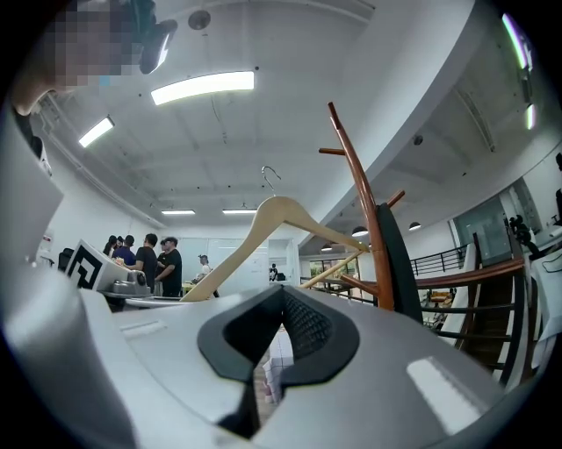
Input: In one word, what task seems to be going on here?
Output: Hanging
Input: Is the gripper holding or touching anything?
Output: The gripper's black jaws look open, and nothing is clearly held between them.
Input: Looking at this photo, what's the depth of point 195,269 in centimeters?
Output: 376
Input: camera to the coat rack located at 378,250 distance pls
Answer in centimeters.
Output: 24
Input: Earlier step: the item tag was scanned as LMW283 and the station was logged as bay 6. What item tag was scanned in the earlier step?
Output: The item tag scanned was LMW283.
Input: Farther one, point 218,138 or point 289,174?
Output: point 289,174
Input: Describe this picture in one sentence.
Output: A wide-angle view past a grey and black gripper shows a wooden clothes hanger and a reddish-brown wooden stand in a bright white room, with several people in the background.
